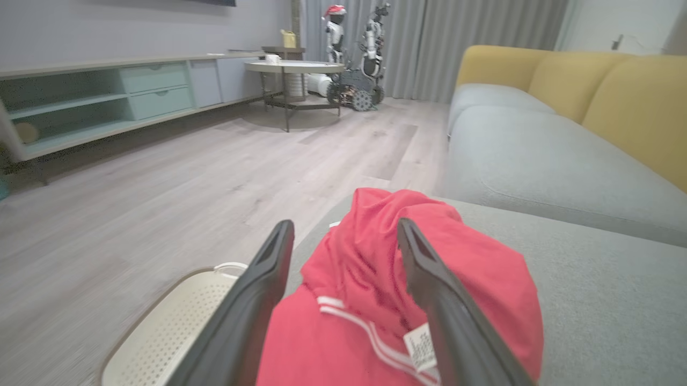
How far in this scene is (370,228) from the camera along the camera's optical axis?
0.24m

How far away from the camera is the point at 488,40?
114.73 inches

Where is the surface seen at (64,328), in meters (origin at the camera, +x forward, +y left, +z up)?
(0.606, 0.688, -0.305)

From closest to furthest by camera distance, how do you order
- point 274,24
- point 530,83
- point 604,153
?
point 604,153 → point 530,83 → point 274,24

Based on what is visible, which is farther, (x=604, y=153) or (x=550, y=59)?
(x=550, y=59)

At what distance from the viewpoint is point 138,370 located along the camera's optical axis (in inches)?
18.65

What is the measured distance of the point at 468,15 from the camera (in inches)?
112.96

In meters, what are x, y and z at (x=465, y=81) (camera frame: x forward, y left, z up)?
(2.475, -1.162, 1.184)

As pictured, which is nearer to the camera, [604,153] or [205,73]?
[604,153]

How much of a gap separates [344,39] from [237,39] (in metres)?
1.54

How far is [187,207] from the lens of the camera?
1.09 m

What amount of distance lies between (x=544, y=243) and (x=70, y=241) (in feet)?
4.36

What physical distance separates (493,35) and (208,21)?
9.617 feet

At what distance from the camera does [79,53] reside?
4.508 feet

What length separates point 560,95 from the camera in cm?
157.8

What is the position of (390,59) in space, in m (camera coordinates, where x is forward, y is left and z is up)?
(3.345, -0.600, 1.870)

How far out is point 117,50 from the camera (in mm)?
1560

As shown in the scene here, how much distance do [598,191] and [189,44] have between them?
2.60 metres

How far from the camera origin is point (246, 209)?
1079 millimetres

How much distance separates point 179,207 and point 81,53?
48.09 inches

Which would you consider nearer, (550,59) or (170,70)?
(170,70)

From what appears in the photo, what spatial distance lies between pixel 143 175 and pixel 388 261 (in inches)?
60.55

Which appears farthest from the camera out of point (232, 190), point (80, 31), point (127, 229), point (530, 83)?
point (530, 83)
